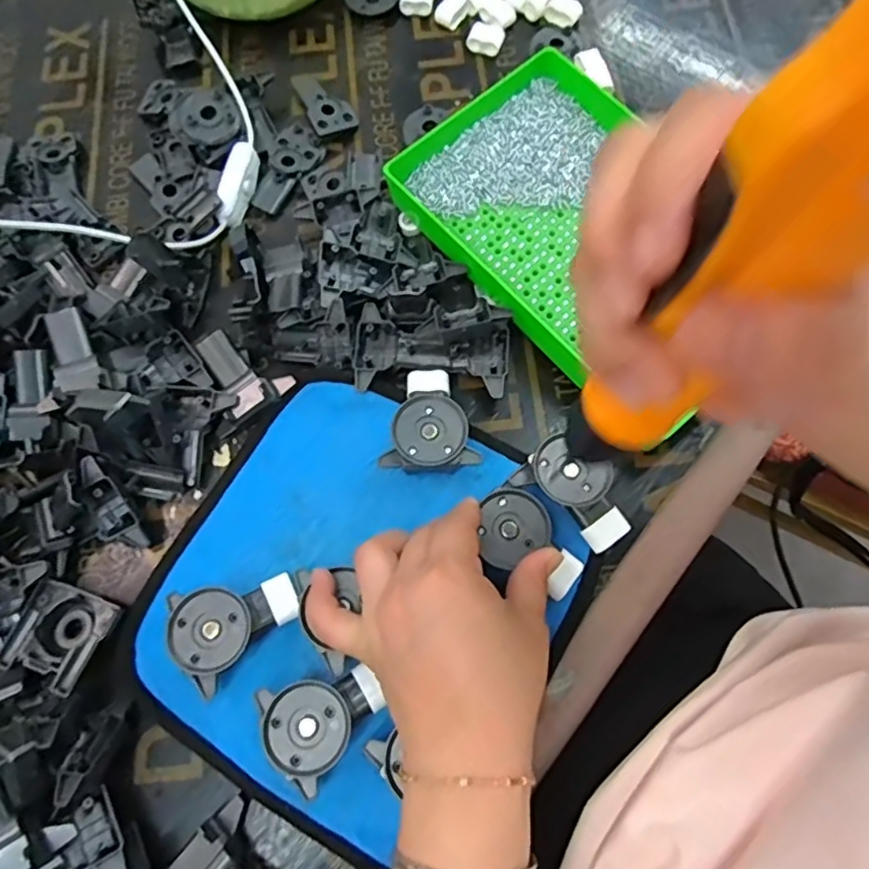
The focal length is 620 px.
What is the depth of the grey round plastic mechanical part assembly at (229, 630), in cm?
33.3
